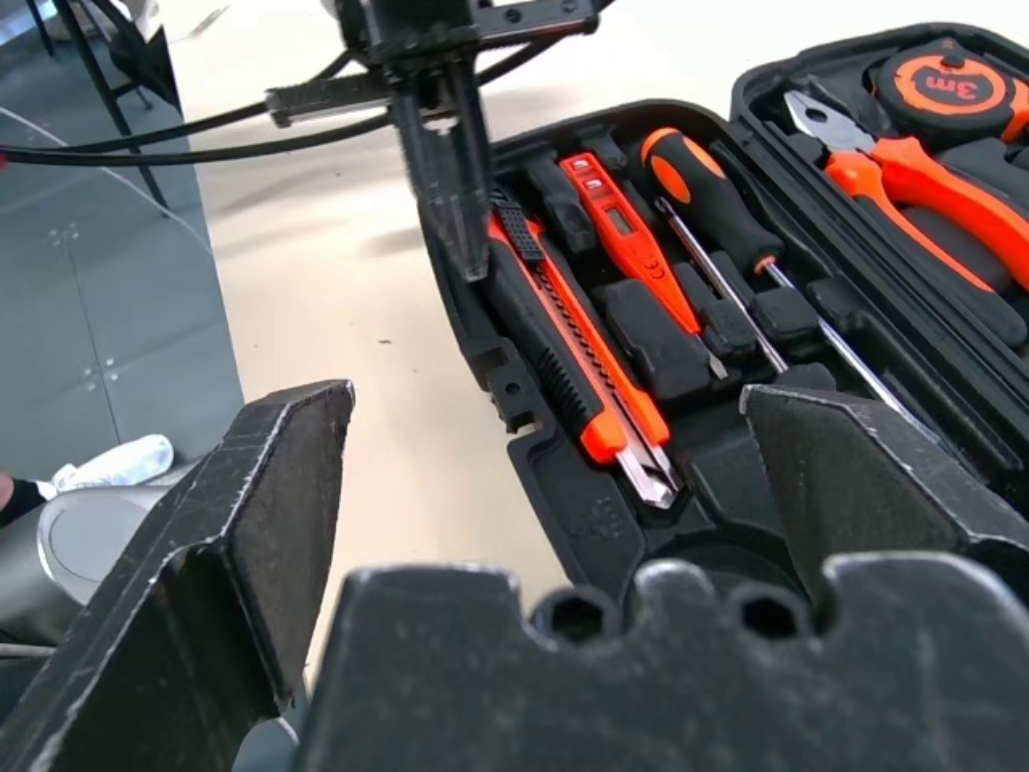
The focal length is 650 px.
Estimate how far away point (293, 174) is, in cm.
32.0
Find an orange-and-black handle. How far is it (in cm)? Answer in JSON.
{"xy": [708, 179], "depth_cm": 25.9}
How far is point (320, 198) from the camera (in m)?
0.309
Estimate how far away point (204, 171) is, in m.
0.327
